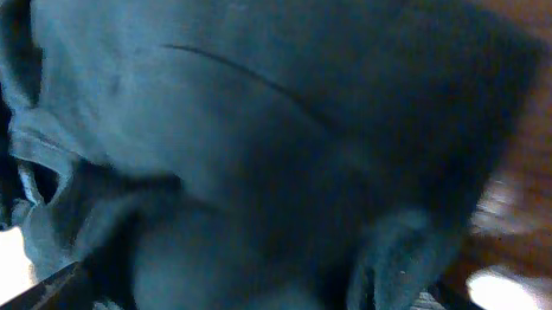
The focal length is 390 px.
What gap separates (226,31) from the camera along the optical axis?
9.0 cm

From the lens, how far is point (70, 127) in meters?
0.125

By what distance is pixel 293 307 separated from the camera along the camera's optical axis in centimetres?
8.9

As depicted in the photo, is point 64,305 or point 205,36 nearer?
point 64,305

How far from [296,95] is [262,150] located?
0.015 metres

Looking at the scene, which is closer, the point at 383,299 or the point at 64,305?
the point at 64,305

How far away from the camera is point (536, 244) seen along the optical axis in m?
0.081

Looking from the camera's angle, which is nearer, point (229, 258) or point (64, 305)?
point (64, 305)

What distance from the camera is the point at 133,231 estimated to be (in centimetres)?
9.9

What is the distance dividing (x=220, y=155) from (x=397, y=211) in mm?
41

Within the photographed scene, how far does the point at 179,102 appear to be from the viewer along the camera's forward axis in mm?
94

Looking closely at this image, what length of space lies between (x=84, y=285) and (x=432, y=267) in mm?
73

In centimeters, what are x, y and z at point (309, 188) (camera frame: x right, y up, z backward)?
(0.7, -0.7, -8.6)

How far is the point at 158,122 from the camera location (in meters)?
0.098

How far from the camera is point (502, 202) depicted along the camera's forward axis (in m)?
0.084

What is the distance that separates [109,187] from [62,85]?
4.5 centimetres

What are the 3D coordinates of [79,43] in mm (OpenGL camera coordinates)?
(-63, 36, -119)

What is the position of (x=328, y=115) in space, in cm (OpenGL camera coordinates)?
(1.1, 0.9, -8.4)

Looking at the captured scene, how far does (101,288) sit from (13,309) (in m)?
0.021

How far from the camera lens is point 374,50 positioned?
0.081 m

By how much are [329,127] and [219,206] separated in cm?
3.2
